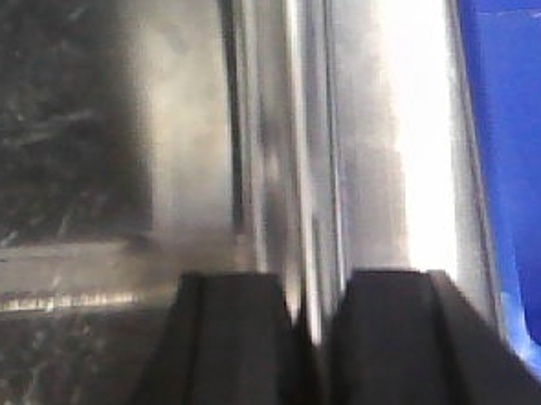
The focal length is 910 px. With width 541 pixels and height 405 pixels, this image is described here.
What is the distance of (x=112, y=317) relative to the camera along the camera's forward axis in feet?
0.674

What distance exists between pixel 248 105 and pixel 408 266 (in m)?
0.056

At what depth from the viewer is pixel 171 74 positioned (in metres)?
0.217

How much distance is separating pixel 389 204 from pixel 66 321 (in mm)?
84

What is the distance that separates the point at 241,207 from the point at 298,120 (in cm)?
2.4

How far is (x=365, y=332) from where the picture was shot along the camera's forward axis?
4.05 inches

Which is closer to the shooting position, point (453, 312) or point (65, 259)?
point (453, 312)

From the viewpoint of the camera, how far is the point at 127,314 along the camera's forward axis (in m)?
0.206

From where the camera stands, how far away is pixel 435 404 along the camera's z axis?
94 mm

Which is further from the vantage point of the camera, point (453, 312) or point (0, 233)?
point (0, 233)

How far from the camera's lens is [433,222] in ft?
0.760

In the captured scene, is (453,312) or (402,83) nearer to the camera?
(453,312)

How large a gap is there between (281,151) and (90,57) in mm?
54

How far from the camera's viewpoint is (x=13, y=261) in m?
0.209

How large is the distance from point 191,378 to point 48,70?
0.143 meters

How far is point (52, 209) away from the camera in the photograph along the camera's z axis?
0.213m

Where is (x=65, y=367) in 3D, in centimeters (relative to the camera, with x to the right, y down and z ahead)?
(-4.4, 3.5, 20.1)

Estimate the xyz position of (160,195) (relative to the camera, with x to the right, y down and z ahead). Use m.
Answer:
(-0.025, -0.002, 0.211)

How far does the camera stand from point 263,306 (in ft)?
0.350

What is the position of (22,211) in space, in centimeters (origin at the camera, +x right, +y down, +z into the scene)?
(-5.7, 0.2, 21.3)
